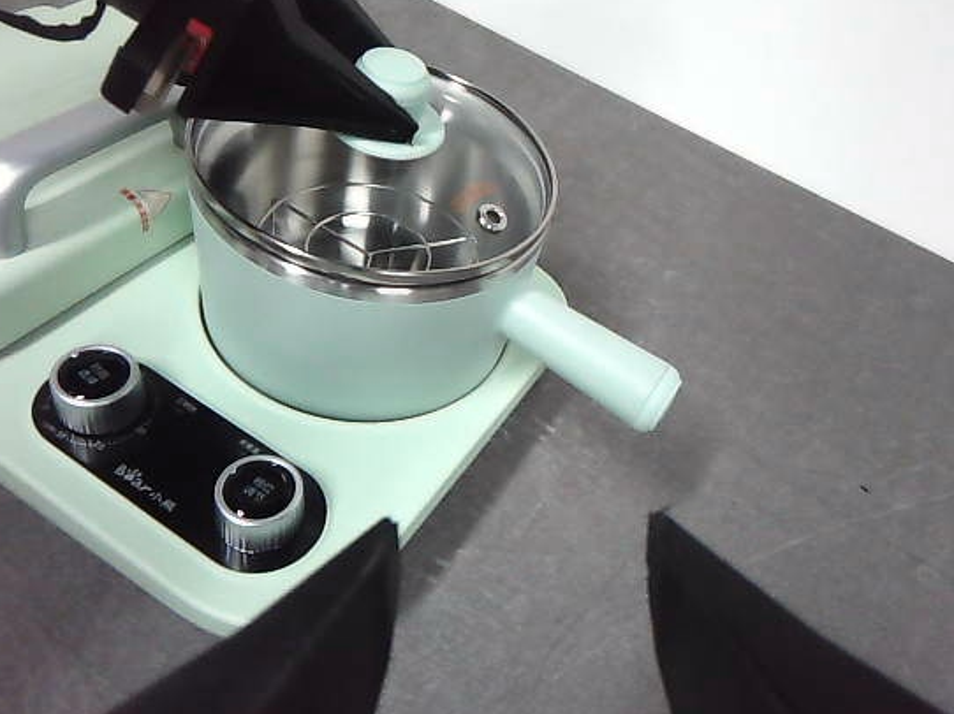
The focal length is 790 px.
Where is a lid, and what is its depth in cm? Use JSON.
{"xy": [352, 210], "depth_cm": 40.1}
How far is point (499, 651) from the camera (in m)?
0.37
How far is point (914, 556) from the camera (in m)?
0.46
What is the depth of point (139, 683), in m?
0.32
